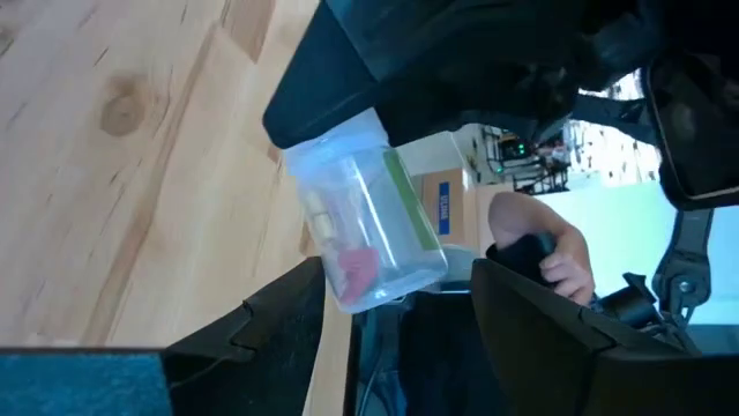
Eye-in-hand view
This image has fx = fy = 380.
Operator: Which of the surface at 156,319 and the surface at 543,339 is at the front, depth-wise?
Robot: Should be the surface at 543,339.
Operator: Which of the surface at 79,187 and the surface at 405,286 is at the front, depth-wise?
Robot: Should be the surface at 405,286.
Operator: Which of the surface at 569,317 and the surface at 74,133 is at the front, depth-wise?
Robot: Should be the surface at 569,317.
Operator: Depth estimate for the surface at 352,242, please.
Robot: Looks like 0.106 m.
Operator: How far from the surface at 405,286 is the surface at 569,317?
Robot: Roughly 0.041 m.
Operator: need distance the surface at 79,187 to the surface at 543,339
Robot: Around 0.201 m.
